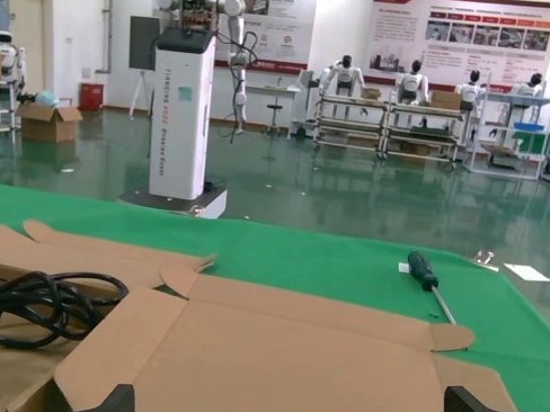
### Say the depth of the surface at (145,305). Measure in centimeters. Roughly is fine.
39 centimeters

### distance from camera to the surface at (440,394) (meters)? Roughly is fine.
0.35 meters

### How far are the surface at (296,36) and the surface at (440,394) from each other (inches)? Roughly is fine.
273 inches

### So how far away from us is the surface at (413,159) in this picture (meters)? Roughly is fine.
6.47 meters

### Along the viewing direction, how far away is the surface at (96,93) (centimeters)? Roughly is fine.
689 centimeters

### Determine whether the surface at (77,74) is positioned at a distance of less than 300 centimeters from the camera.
no

